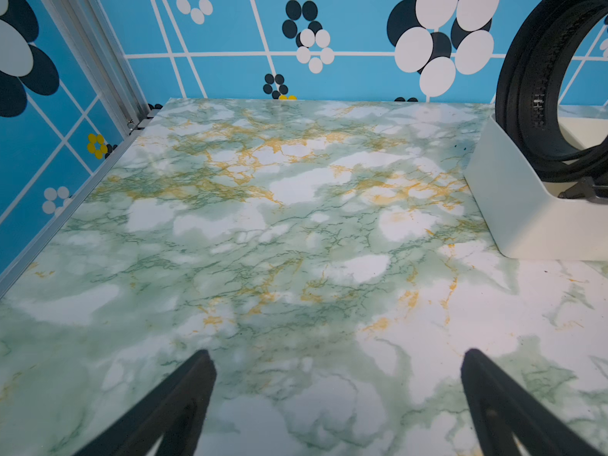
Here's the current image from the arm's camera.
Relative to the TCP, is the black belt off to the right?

yes

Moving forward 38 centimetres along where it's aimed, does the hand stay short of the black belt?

no

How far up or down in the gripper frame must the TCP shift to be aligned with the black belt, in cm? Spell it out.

up by eleven centimetres

